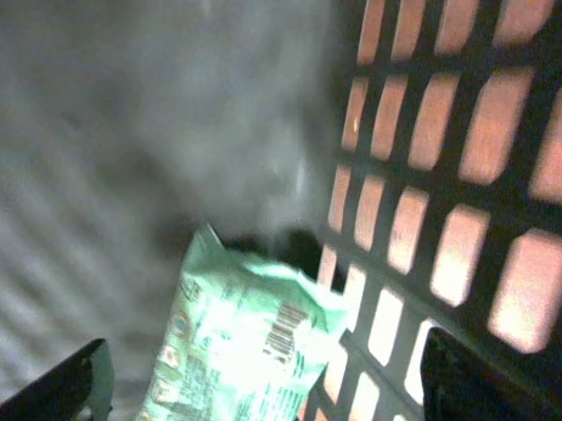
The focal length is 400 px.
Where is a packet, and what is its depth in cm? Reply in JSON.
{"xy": [258, 320], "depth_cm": 16.9}
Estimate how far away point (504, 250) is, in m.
0.101
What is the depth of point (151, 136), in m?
0.177
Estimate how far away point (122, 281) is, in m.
0.193
